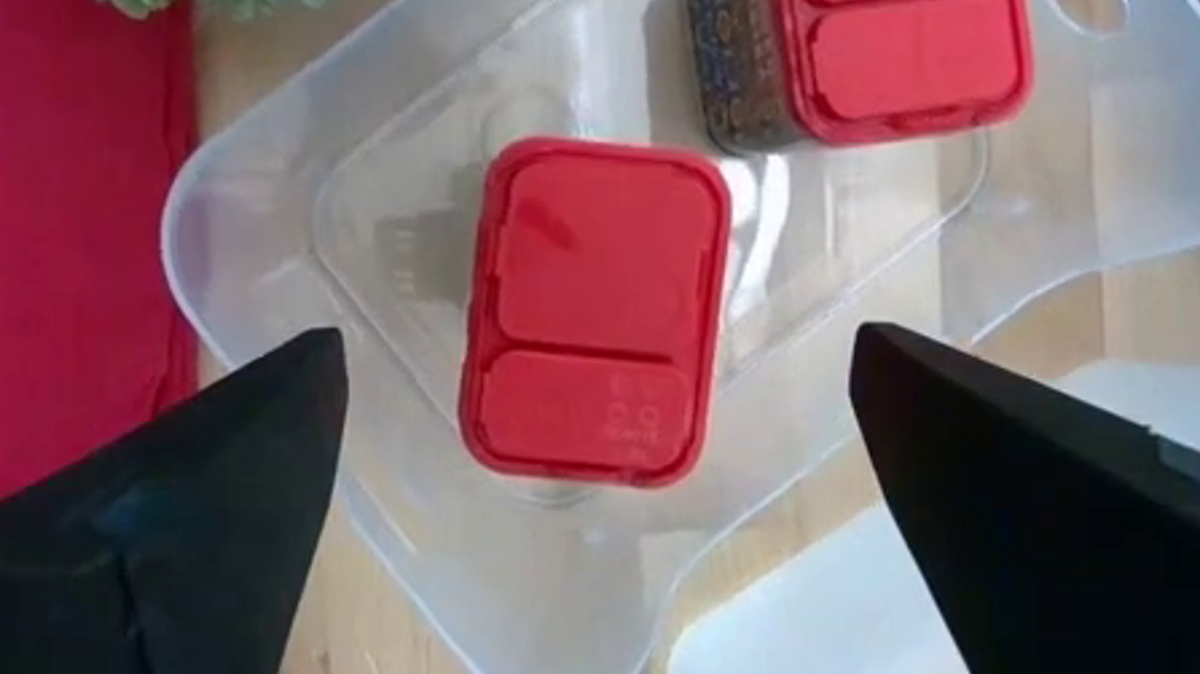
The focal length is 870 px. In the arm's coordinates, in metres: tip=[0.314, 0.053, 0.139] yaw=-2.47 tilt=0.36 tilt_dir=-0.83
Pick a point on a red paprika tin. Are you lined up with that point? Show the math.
Red paprika tin: pixel (608, 216)
Going straight down, the gripper lands at: (581, 308)
Offset right in the picture ~ 0.005 m
Offset up in the picture ~ 0.018 m
Picture right, in the arm's axes = (cos(yaw), sin(yaw)) = (cos(-2.47), sin(-2.47)) = (-0.783, -0.622)
Picture up, in the arm's axes = (-sin(yaw), cos(yaw)) = (0.622, -0.783)
Move = offset right * picture right + offset up * picture up = 0.005 * (-0.783, -0.622) + 0.018 * (0.622, -0.783) = (0.007, -0.017) m
Target = tip + move = (0.314, 0.053) + (0.007, -0.017) = (0.321, 0.036) m
Distance to move = sqrt(0.007**2 + (-0.017)**2) = 0.018 m
Lined up (within 0.02 m)? 0.018 < 0.02, so yes
